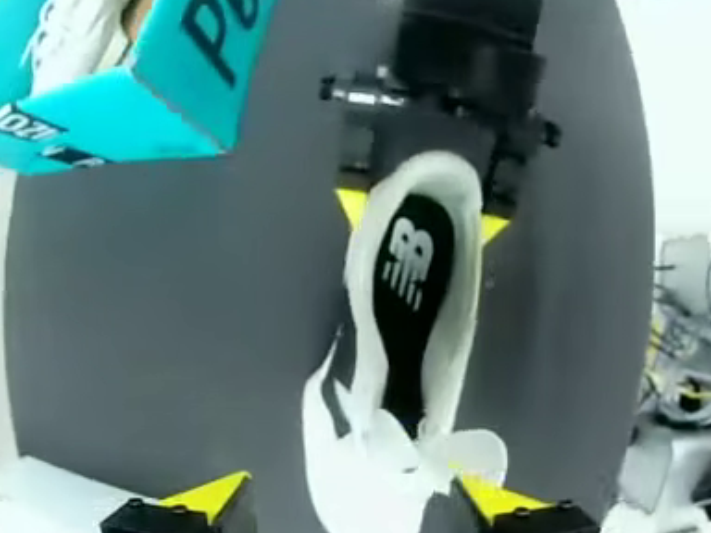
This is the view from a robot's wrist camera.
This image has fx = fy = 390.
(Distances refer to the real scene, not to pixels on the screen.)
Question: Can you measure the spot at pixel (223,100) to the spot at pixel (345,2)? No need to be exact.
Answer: 7 inches

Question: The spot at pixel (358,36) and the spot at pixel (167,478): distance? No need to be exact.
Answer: 18 inches

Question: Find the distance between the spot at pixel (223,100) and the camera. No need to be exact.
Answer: 11 inches

